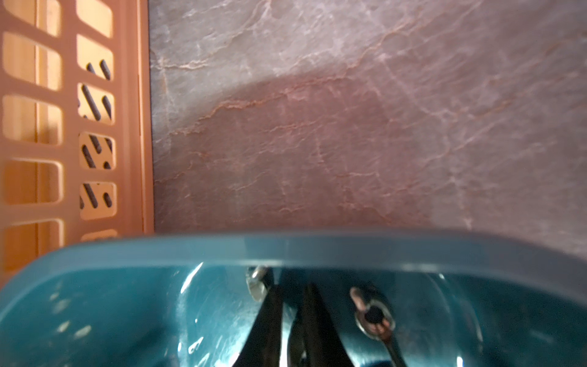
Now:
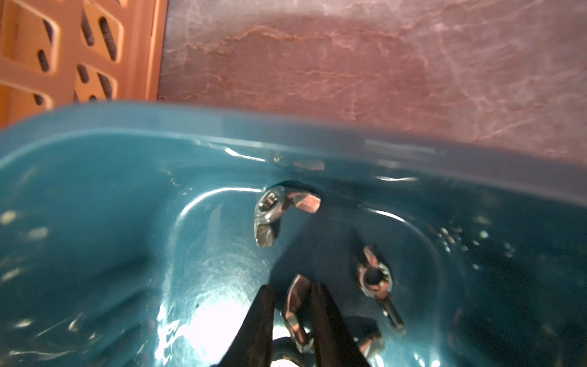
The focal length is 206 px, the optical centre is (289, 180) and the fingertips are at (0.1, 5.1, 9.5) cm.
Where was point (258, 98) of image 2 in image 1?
[234, 162]
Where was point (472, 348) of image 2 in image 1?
out of view
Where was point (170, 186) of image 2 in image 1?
[168, 269]
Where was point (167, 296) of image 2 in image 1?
[187, 362]
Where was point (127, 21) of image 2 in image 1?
[117, 134]
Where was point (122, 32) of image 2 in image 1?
[114, 144]
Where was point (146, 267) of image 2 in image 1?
[163, 337]
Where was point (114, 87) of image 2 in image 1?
[114, 189]
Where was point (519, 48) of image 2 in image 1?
[469, 54]
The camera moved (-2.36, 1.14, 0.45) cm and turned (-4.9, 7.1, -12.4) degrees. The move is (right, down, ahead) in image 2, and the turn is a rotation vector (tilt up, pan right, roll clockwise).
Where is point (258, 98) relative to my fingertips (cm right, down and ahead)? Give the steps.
In image 1: (234, 162)
Lens distortion: small
Without the rotation = (234, 162) rotated by (4.9, -7.1, 12.4) degrees = (212, 128)
Shift in x = 212 − 258 = -46 px
Pixels from centre = 212 − 289 = -77 px
Depth = (focal length × move right − pixels from centre × move ahead) ÷ shift = (206 × (-2.36) − (-77) × 0.45) ÷ (-46) = (-486.16 − (-34.65)) ÷ (-46) = -451.51 ÷ (-46) = 9.8 cm
Right of the camera ≈ -1.5 cm
Down from the camera ≈ -3.6 cm
From the fingertips = (right, down, depth) − fingertips = (-1.5, -3.6, 9.8) − (0.1, 5.1, 9.5) = (-1.6, -8.7, 0.3) cm
Between the fingers? no
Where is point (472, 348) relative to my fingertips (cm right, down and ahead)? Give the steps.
In image 1: out of view, so can't triangulate
Depth by eye ≈ 8.2 cm
Right of the camera ≈ 7.3 cm
Down from the camera ≈ 6.2 cm
From the fingertips = (right, down, depth) − fingertips = (7.3, 6.2, 8.2) − (0.1, 5.1, 9.5) = (7.2, 1.1, -1.3) cm
Between the fingers? no
